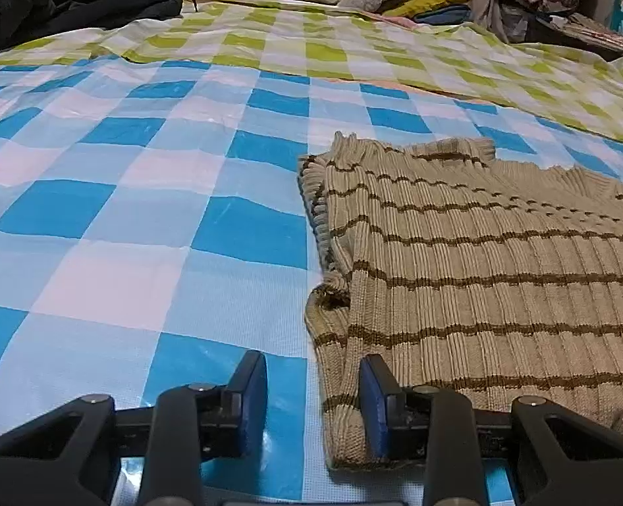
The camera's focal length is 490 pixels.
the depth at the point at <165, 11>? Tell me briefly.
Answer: Its depth is about 781mm.
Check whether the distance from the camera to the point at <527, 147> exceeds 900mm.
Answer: No.
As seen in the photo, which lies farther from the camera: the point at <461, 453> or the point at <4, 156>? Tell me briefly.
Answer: The point at <4, 156>, by depth.
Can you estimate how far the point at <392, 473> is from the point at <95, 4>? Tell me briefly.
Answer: I get 840mm.
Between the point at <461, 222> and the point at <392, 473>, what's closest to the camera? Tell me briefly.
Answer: The point at <392, 473> is closest.
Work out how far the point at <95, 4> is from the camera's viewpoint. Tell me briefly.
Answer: Estimated at 702mm.
